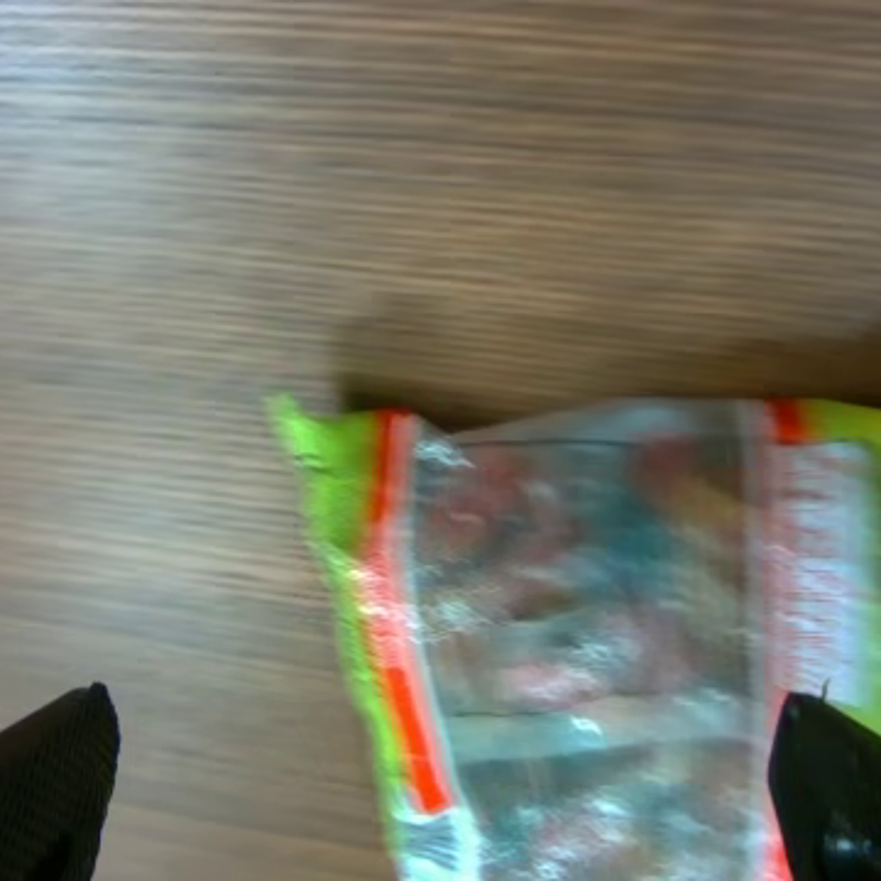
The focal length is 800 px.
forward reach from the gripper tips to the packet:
0.05m
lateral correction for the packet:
Right
